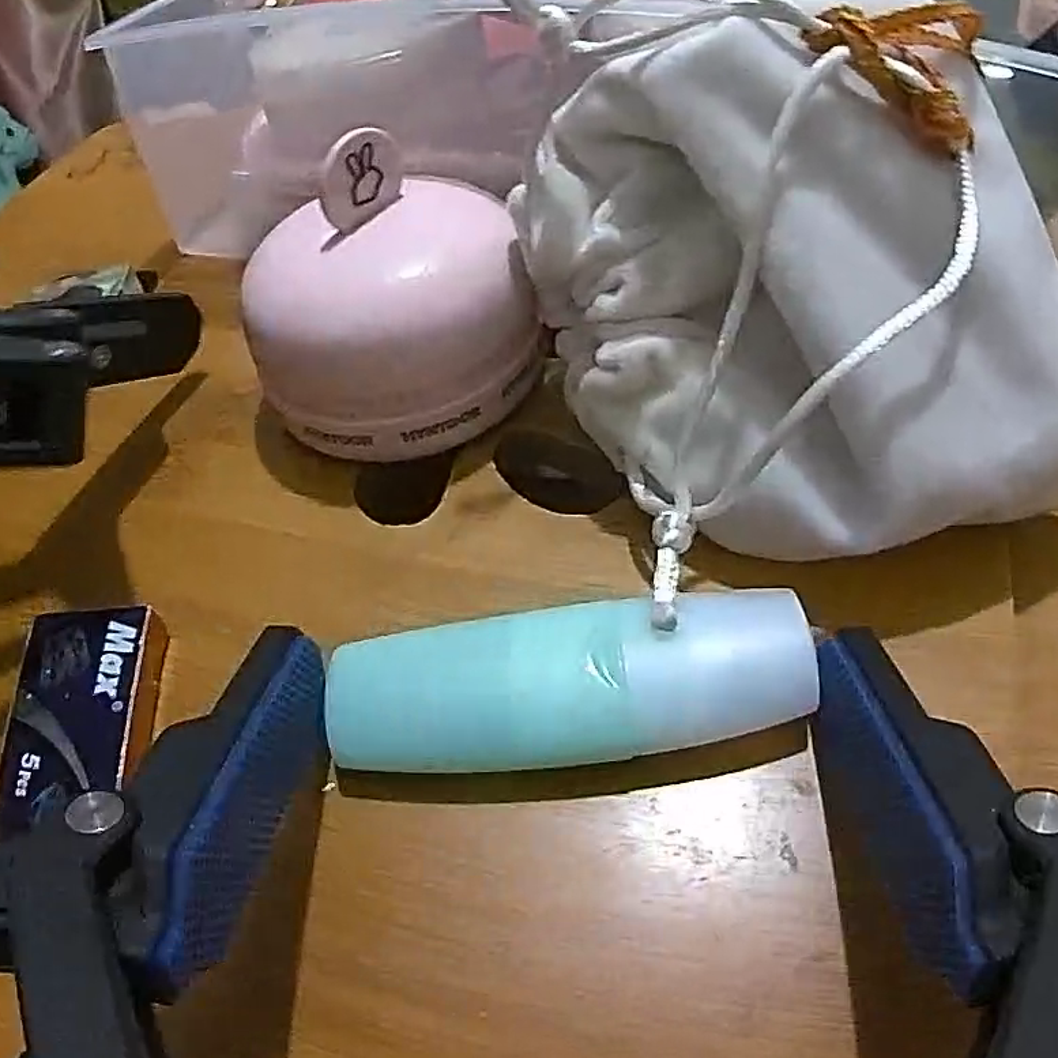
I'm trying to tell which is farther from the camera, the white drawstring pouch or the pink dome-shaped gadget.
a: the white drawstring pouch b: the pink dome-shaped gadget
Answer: b
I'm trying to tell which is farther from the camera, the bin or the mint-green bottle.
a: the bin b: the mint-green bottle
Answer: a
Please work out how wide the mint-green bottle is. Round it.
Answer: 1 in
